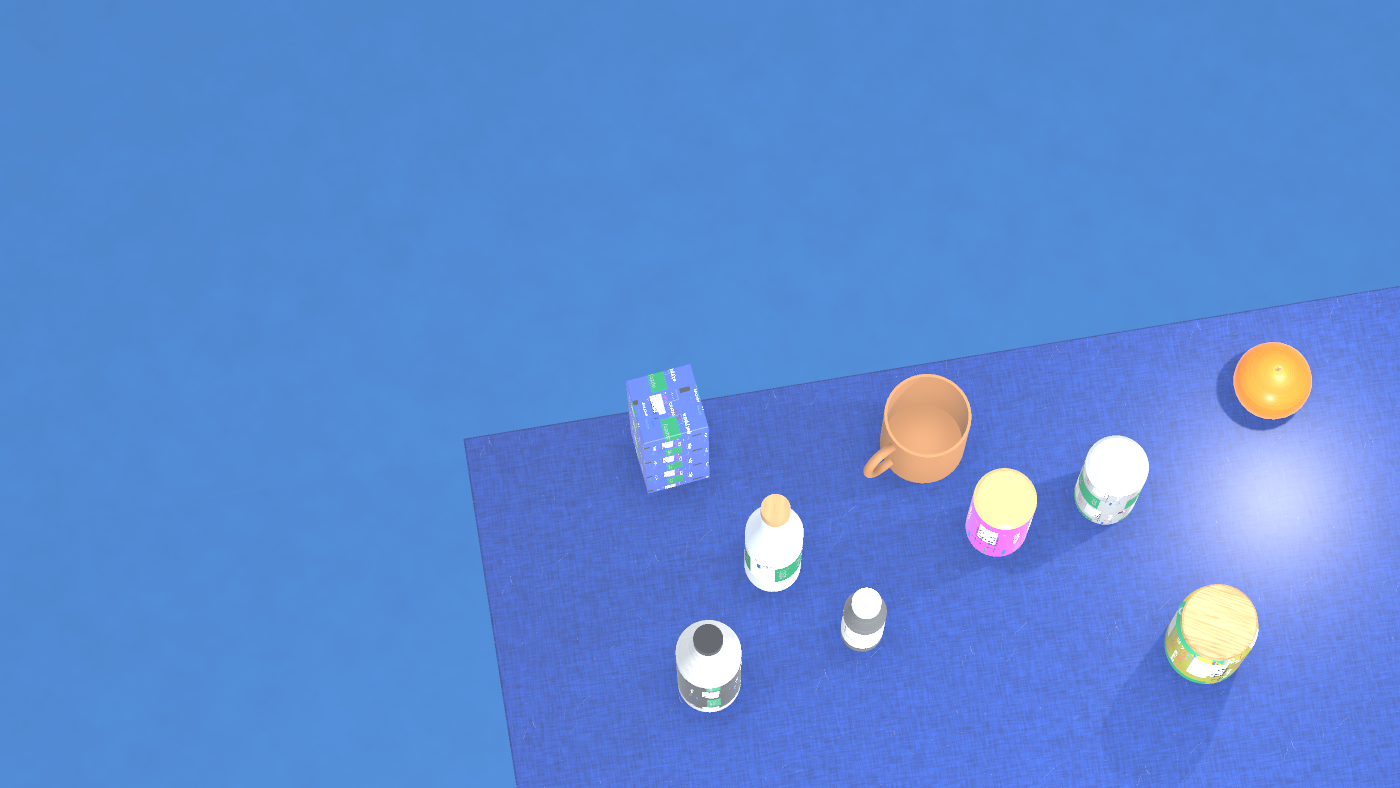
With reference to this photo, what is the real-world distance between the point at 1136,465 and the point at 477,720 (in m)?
1.280

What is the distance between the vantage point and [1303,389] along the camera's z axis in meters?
3.394

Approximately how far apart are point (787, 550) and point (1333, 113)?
5.263ft

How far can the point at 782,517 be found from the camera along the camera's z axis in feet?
10.445

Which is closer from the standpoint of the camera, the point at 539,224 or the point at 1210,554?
the point at 1210,554

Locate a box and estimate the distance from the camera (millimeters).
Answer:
(668, 428), 3252 millimeters

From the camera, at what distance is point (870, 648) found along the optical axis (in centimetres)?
337.1

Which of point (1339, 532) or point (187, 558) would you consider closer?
point (1339, 532)

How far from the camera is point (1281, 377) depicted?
338.4 cm

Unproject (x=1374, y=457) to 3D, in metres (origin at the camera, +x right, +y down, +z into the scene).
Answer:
(0.726, 0.068, 3.436)

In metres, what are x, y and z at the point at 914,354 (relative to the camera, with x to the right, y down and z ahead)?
(0.298, -0.055, 4.426)

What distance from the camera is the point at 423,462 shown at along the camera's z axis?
438.6cm

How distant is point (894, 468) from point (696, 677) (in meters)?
0.358

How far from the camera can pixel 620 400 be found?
14.469 ft

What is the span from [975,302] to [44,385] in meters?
1.298

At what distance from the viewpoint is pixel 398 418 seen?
4.405 meters

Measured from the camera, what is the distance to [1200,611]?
3.266 meters
